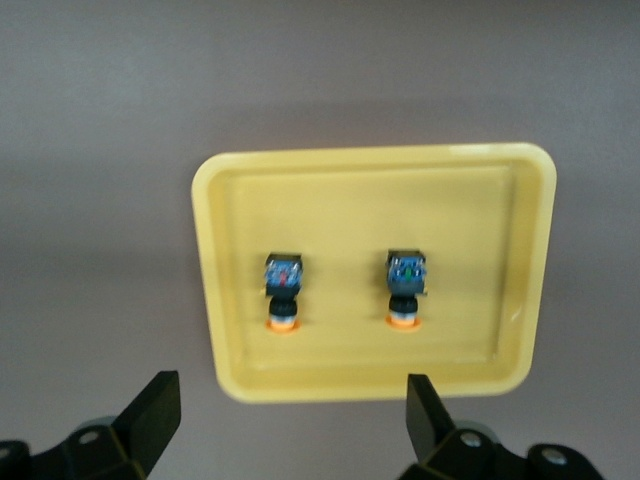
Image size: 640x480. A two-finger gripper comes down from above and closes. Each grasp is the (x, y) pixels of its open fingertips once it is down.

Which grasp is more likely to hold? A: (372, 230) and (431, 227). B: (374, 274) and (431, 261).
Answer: B

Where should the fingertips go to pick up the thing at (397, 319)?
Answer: [[374, 288], [431, 285]]

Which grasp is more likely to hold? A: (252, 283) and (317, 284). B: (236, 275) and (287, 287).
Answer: A

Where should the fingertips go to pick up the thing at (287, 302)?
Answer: [[258, 290], [311, 292]]

